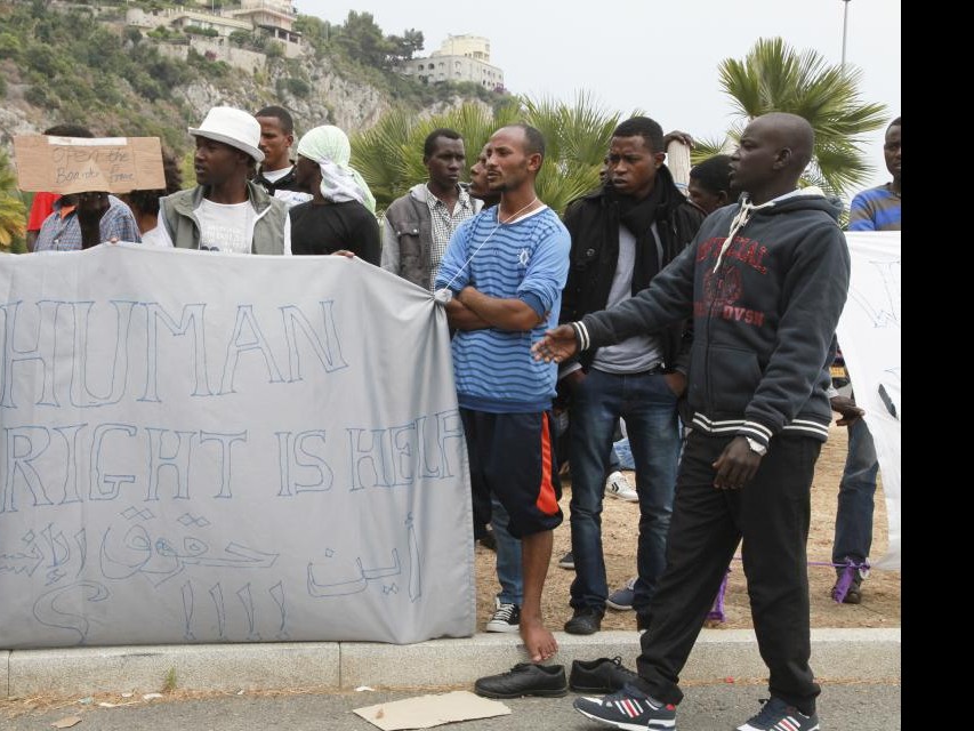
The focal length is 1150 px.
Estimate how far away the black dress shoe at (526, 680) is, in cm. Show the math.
Edges: (474, 682), (567, 679)
Actual size across the line of sight: about 35.2 cm
Apparent size = sqrt((567 - 474)^2 + (682 - 679)^2) = 93 px
Depth = focal length * actual size / apparent size = 1150 * 35.2 / 93 = 435.3 cm
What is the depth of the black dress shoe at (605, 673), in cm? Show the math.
Edges: (568, 677), (635, 675)
Actual size across the line of sight: about 25.3 cm
Apparent size = sqrt((635 - 568)^2 + (677 - 675)^2) = 67 px
Depth = focal length * actual size / apparent size = 1150 * 25.3 / 67 = 434.3 cm
